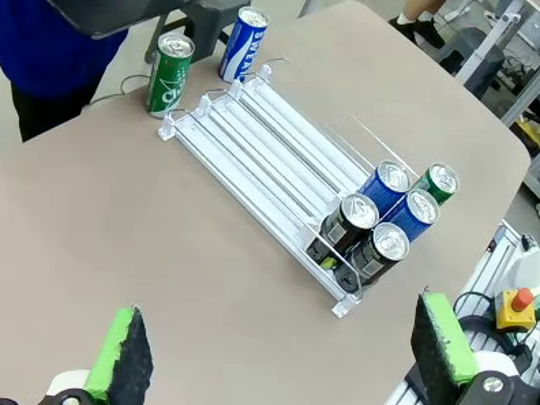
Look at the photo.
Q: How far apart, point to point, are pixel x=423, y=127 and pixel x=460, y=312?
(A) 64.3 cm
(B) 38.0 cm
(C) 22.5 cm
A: (B) 38.0 cm
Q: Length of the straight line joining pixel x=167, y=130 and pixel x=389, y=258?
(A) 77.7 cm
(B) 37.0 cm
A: (B) 37.0 cm
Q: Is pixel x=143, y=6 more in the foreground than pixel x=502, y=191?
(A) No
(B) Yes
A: (B) Yes
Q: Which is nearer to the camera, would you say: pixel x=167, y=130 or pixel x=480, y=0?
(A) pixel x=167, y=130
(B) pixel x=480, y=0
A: (A) pixel x=167, y=130
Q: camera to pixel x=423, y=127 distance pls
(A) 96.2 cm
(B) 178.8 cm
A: (A) 96.2 cm
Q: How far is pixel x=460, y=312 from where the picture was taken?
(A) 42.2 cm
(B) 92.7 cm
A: (B) 92.7 cm
